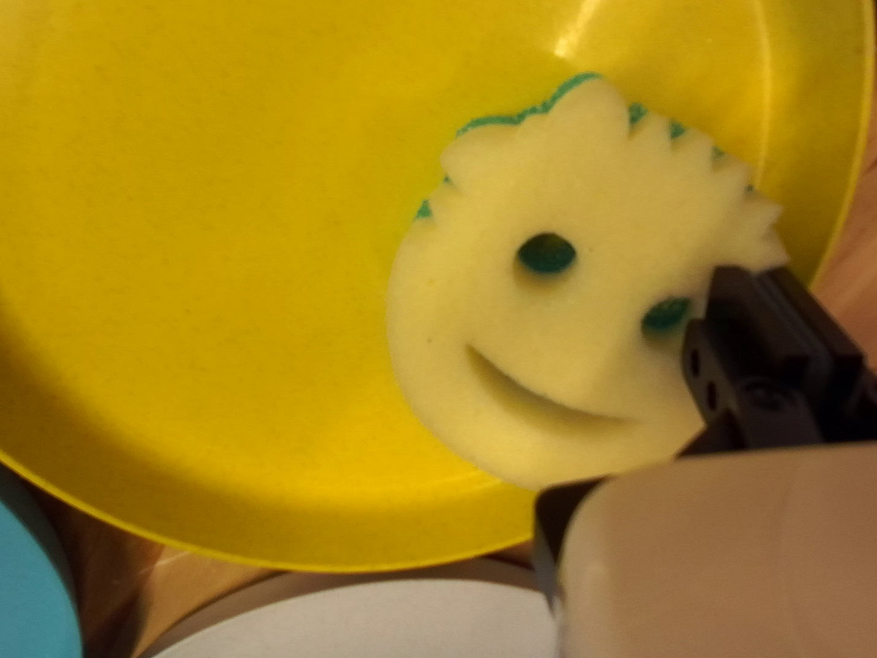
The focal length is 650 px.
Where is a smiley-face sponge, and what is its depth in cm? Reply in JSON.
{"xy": [544, 324], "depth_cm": 15.6}
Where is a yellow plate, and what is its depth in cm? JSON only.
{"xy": [178, 244], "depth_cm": 17.4}
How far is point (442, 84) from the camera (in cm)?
16.7
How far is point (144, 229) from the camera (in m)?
0.17
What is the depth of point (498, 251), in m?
0.15
